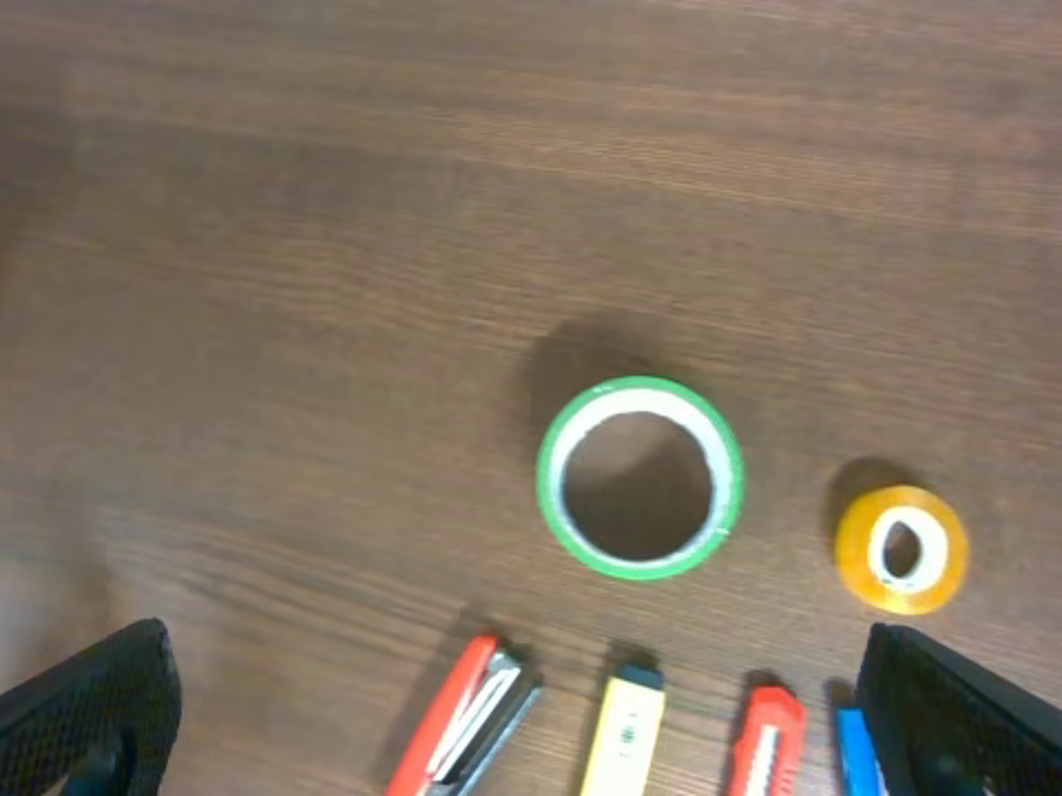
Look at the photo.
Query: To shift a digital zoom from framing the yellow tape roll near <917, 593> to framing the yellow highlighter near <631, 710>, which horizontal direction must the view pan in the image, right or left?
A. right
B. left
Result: B.
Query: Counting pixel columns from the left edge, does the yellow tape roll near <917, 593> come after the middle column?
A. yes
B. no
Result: A.
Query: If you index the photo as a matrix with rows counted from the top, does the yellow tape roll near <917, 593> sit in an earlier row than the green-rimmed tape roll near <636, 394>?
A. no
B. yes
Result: A.
